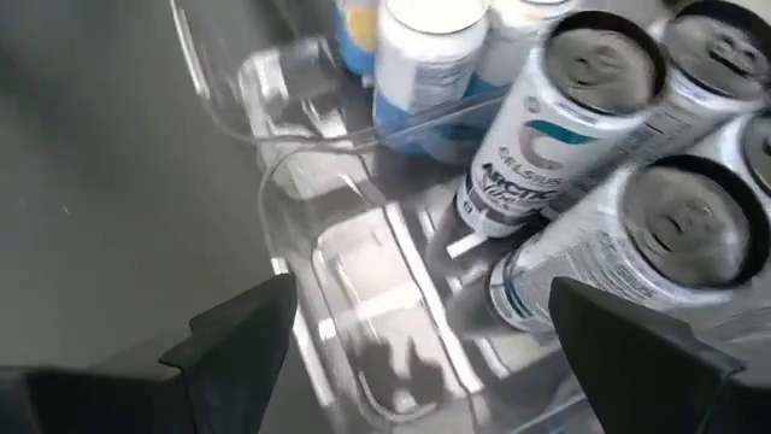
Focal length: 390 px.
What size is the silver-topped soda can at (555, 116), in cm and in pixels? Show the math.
Physical size ≈ 15.7 cm
Edge pixels: (459, 213), (642, 30)
Size in the image = √((642 − 459)² + (213 − 30)²) = 259 px
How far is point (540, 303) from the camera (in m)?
0.22
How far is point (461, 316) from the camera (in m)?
0.28
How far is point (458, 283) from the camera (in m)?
0.29
